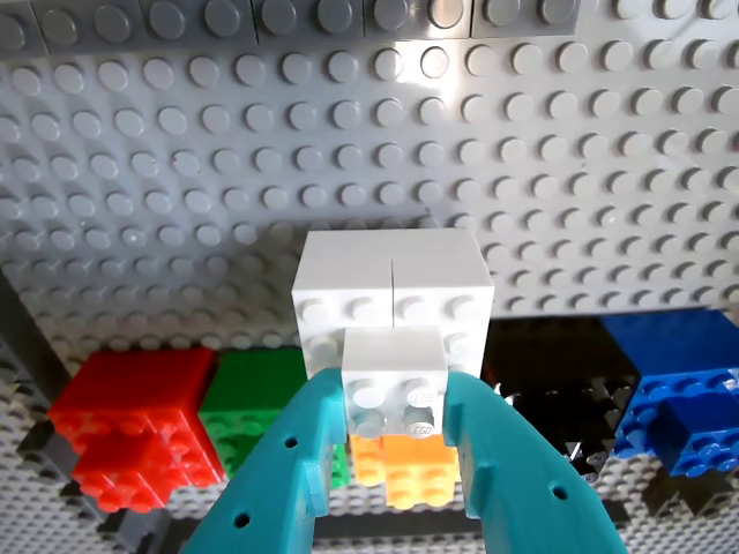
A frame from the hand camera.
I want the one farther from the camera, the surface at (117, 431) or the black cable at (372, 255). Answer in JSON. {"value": null}
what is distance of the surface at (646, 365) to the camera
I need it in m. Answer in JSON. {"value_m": 0.093}
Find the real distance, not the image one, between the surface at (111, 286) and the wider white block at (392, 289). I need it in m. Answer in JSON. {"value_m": 0.069}
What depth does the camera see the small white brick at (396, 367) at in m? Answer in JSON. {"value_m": 0.064}
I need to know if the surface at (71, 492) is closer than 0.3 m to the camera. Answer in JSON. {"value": true}
